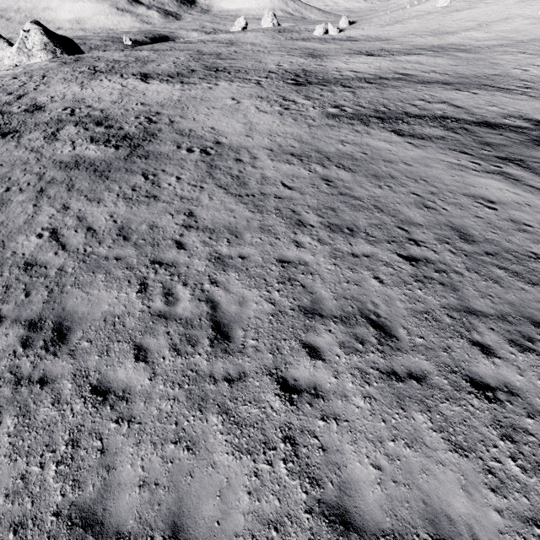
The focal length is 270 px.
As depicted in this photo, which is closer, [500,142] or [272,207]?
[272,207]

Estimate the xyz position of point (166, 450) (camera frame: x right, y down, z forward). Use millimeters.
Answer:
(-1931, 3365, 5043)

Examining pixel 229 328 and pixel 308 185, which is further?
pixel 308 185

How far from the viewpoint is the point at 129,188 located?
1253 centimetres

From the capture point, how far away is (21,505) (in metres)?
4.49

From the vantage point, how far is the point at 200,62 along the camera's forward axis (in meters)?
43.4

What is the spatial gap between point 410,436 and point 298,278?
15.1ft

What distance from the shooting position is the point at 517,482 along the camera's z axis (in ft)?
15.3

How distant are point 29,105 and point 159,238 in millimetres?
26374

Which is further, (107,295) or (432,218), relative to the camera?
(432,218)

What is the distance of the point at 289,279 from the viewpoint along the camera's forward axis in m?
8.20

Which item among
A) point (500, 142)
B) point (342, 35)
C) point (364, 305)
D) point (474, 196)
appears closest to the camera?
point (364, 305)

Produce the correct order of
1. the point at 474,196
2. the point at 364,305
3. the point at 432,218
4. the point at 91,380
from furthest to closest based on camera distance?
the point at 474,196, the point at 432,218, the point at 364,305, the point at 91,380

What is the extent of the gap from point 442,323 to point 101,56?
219ft

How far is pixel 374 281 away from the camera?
8.11 meters

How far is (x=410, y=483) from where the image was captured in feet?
15.3

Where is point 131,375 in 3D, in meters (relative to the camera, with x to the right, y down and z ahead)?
(-3.12, 2.38, 6.08)

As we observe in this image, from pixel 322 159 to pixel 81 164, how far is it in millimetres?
13082

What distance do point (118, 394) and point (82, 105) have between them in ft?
92.4

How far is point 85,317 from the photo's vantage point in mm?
7250

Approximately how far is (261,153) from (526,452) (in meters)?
15.4

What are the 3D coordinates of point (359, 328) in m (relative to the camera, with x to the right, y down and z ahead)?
(2.28, 1.50, 6.91)

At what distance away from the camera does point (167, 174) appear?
44.6ft
